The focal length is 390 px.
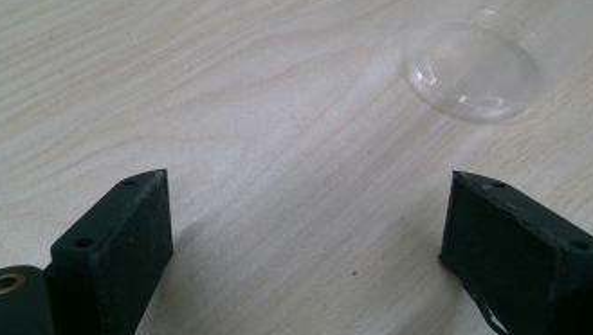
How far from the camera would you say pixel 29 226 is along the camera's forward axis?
0.343 feet

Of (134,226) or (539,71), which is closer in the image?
(134,226)

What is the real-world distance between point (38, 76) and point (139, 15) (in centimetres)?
4.3

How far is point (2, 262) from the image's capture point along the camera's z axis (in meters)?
0.099

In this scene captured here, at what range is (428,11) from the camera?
15.5 centimetres

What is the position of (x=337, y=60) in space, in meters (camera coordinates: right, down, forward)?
(0.014, -0.038, 0.140)

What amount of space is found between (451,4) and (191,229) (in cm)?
13.1

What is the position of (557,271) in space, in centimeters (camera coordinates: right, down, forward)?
(4.2, 1.7, 6.4)

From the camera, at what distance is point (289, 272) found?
102 millimetres

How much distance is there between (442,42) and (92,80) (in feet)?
0.410

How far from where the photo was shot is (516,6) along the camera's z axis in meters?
0.158

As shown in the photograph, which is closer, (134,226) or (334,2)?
(134,226)

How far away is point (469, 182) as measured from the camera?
8.6cm

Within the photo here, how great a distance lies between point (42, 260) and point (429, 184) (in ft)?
0.360

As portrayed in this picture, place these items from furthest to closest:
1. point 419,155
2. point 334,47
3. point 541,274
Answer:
point 334,47 > point 419,155 > point 541,274

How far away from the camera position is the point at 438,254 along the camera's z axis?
0.106 metres

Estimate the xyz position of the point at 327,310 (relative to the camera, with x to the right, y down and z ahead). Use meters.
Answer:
(0.008, 0.036, 0.097)

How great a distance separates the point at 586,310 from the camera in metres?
0.065

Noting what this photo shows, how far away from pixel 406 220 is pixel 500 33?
0.088 meters

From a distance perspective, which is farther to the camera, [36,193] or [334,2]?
[334,2]

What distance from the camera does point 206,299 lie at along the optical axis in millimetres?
97

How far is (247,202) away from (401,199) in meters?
0.044

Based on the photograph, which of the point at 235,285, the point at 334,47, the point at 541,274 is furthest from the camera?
the point at 334,47
